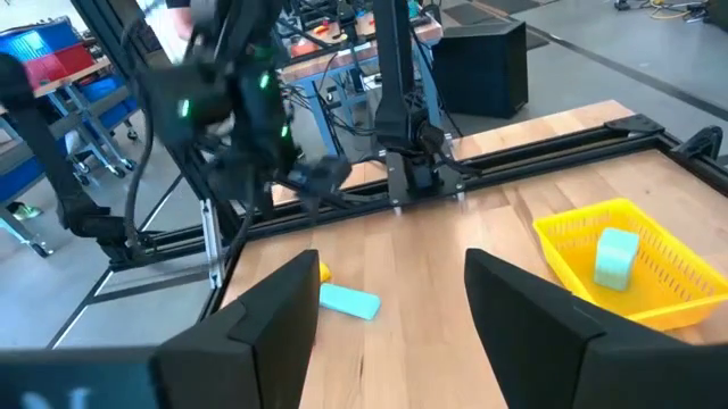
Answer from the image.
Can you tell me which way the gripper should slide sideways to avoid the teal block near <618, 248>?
Left
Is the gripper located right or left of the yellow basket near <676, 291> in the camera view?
Left
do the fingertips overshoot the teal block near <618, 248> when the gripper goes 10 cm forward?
No
